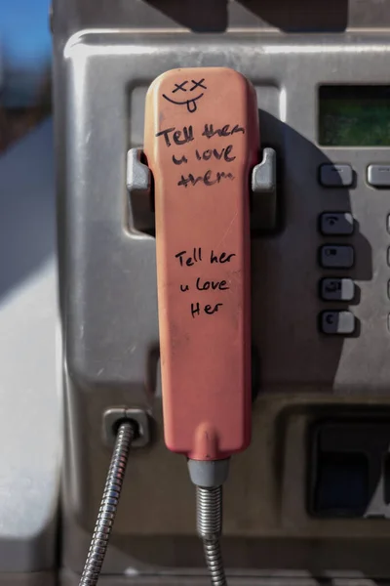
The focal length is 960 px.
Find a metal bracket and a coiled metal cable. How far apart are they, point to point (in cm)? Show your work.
Metal bracket: pixel (257, 188), depth ≈ 51.4 cm
Coiled metal cable: pixel (107, 505), depth ≈ 52.7 cm
Difference in the image plane ≈ 19.1 cm
Depth difference = 52.7 - 51.4 = 1.3 cm
Total distance = √(difference in the image plane² + depth difference²) = √(19.1² + 1.3²) = 19.1 cm
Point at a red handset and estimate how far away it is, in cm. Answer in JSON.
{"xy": [203, 255], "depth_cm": 51.6}
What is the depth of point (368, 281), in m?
0.542
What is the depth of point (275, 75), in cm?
54.8
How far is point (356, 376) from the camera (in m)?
0.540
